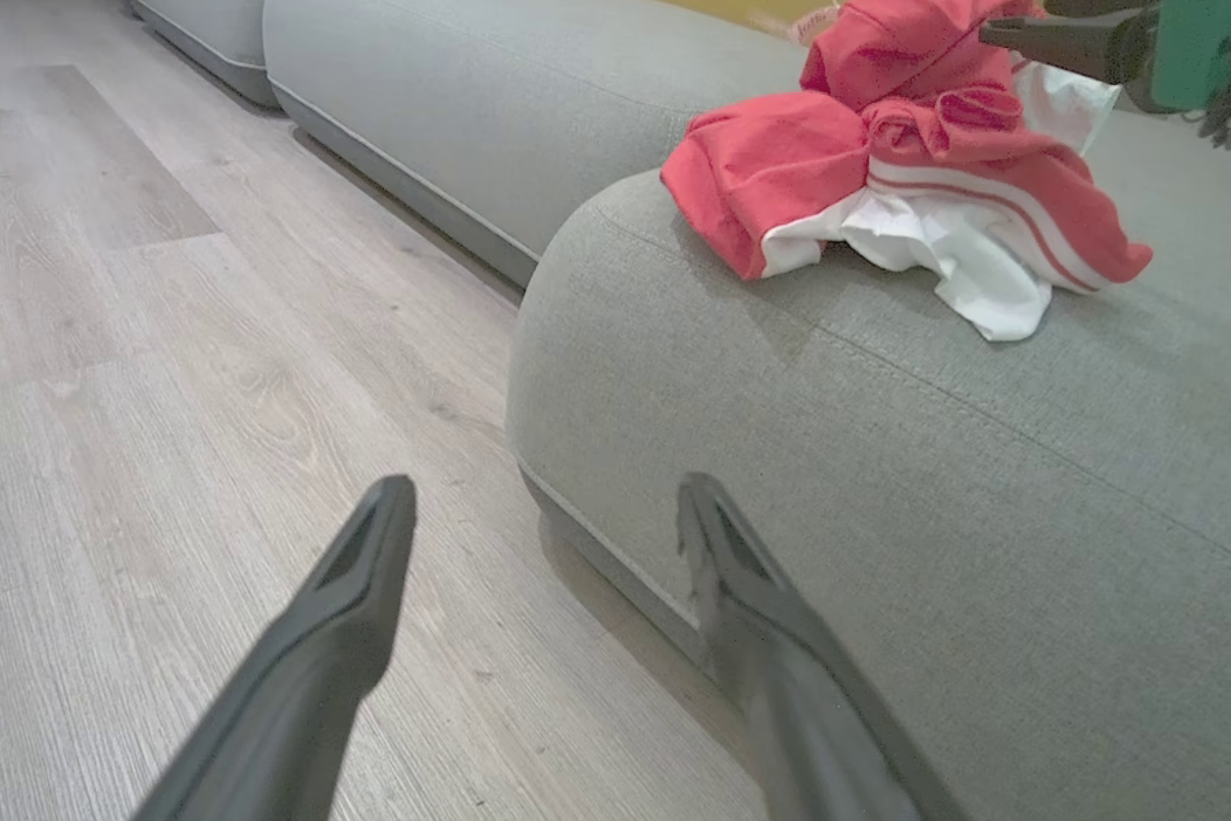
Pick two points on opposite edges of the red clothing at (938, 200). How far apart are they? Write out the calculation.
True span: about 20.7 cm
Edges: (809, 44), (1038, 321)
Span in pixels = sqrt((1038 - 809)^2 + (321 - 44)^2) = 359 px
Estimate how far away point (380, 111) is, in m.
1.121
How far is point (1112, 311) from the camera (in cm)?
36.5
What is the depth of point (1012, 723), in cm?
31.7
